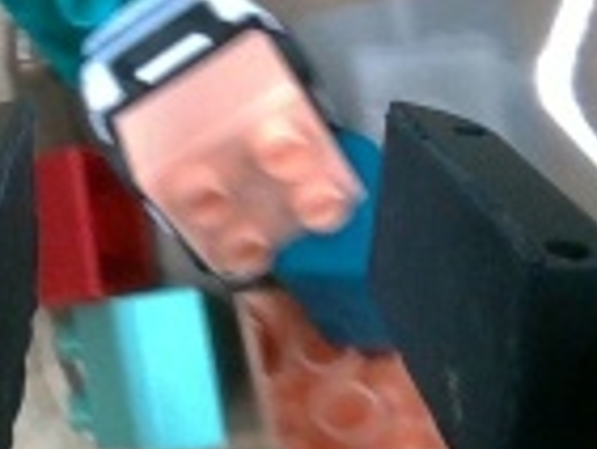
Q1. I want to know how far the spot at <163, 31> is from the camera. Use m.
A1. 0.173 m

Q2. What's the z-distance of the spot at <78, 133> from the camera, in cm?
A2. 22.1 cm

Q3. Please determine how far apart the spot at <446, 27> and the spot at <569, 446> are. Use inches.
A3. 6.3 in

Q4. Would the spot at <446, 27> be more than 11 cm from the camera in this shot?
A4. yes

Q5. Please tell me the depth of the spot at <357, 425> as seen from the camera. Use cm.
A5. 18.1 cm

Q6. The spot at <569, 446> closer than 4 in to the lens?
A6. yes

